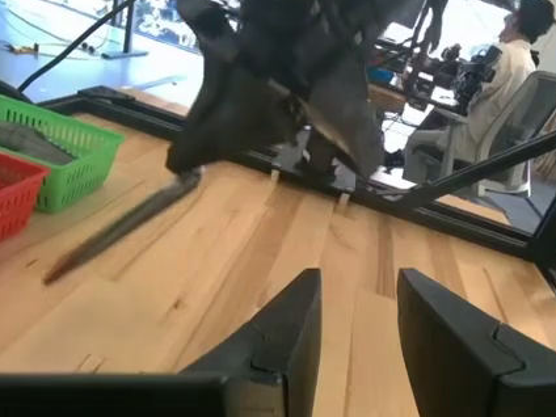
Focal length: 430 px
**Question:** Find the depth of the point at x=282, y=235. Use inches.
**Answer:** 19.4 in

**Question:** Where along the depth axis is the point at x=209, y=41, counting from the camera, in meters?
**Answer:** 0.262 m

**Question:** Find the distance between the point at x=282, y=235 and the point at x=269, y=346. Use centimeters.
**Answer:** 42.9 cm

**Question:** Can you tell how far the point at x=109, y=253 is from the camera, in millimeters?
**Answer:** 391 mm

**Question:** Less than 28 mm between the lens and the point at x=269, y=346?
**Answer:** No

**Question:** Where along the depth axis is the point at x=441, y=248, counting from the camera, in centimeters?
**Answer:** 57.1 cm

